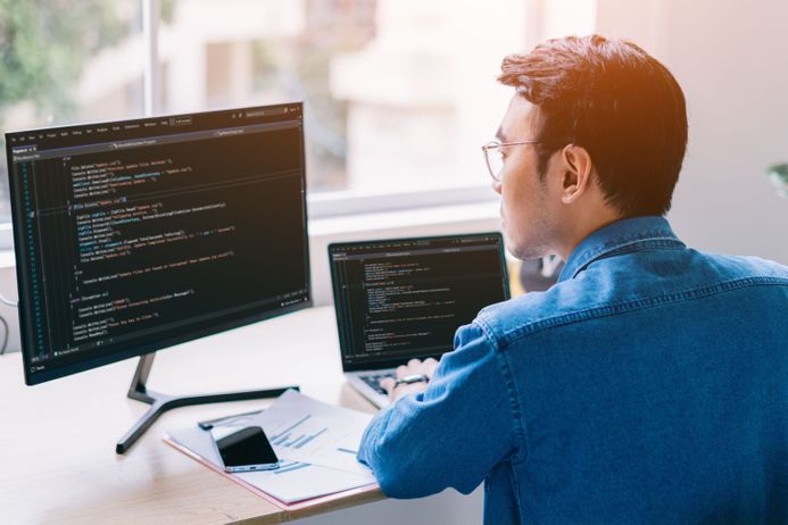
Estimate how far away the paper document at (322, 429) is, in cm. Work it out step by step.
Edges: (258, 415), (373, 479)
Actual size across the line of sight ≈ 21.5 cm
Size in pixels = √((373 − 258)² + (479 − 415)²) = 132 px
Focal length ≈ 1060 px
Distance from the camera = focal length × actual size ÷ size in pixels = 1060 × 21.5 ÷ 132 = 172.7 cm
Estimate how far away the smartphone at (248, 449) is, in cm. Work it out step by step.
Edges: (210, 429), (278, 467)
Actual size across the line of sight ≈ 11.9 cm
Size in pixels = √((278 − 210)² + (467 − 429)²) = 78 px
Distance from the camera = focal length × actual size ÷ size in pixels = 1060 × 11.9 ÷ 78 = 161.7 cm
